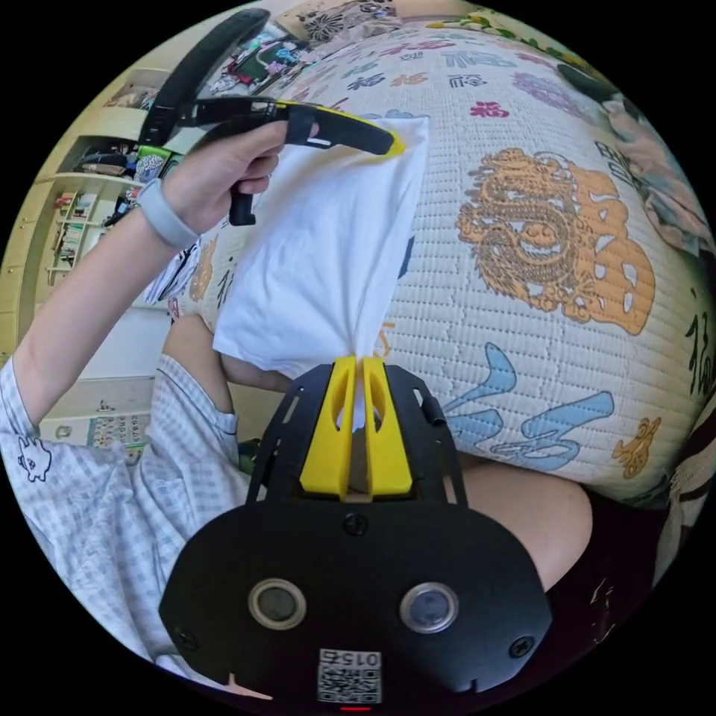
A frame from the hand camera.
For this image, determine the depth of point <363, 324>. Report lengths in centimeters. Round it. Approx. 16 cm
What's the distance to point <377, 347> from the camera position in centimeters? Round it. Approx. 16 cm
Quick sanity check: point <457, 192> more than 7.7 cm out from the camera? Yes
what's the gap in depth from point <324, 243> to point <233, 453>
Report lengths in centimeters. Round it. Approx. 17 cm
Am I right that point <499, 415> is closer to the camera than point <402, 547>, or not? No
